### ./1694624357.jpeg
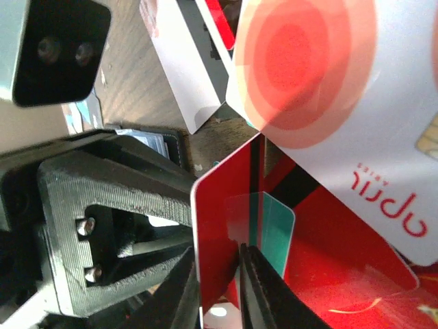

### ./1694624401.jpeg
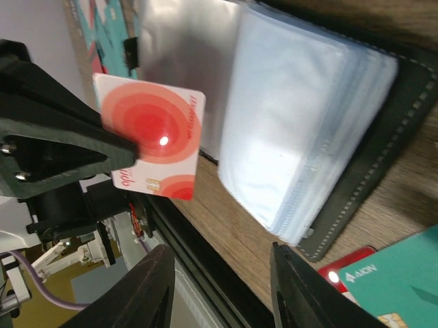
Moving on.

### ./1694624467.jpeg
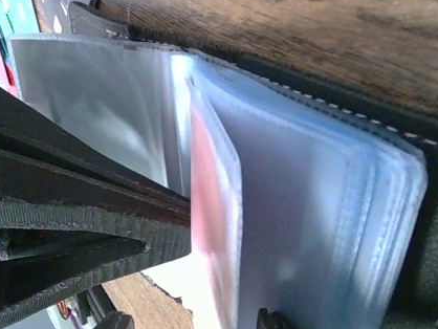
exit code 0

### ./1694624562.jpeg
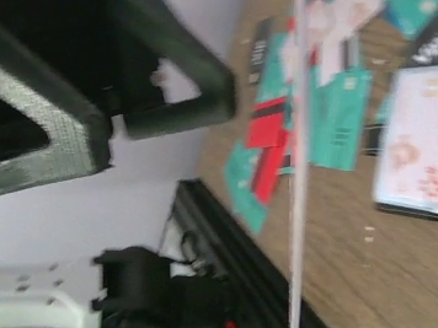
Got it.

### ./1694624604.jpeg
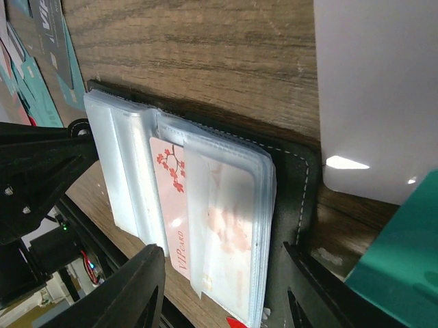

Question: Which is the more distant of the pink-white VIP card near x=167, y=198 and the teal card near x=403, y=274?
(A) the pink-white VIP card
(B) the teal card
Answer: (A)

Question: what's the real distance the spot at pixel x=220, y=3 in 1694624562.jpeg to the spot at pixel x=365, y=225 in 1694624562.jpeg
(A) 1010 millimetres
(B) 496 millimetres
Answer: (B)

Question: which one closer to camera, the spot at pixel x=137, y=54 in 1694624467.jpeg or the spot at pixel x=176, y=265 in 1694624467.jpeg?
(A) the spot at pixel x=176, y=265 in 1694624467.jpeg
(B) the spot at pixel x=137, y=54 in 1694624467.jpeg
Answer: (B)

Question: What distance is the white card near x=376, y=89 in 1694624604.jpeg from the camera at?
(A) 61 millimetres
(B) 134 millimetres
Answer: (A)

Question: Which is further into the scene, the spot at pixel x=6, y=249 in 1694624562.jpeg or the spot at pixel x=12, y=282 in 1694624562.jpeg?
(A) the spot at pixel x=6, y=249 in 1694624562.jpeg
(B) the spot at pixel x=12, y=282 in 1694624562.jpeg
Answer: (A)

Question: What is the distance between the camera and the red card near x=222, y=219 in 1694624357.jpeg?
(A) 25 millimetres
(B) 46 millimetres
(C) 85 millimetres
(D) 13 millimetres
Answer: (C)

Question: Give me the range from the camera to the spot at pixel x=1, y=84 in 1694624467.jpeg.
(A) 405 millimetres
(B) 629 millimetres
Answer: (A)

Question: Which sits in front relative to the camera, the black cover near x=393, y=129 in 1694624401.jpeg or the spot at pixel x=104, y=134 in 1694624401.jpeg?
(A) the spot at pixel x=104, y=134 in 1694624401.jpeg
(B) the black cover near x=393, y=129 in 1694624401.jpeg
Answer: (B)

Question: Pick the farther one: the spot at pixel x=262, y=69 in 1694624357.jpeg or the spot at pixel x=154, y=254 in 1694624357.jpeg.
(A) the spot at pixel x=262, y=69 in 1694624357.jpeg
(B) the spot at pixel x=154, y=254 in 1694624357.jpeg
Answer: (B)

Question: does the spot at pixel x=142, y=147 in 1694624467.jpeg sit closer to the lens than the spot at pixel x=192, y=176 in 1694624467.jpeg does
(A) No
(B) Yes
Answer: (A)

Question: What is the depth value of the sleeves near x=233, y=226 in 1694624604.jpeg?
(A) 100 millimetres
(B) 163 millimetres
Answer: (A)

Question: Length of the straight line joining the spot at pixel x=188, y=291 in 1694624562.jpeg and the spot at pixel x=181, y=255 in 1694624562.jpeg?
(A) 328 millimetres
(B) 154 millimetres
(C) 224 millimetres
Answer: (C)

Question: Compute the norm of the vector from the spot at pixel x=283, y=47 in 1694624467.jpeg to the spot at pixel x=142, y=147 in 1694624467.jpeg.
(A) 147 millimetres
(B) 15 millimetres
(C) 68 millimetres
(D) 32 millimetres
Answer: (C)

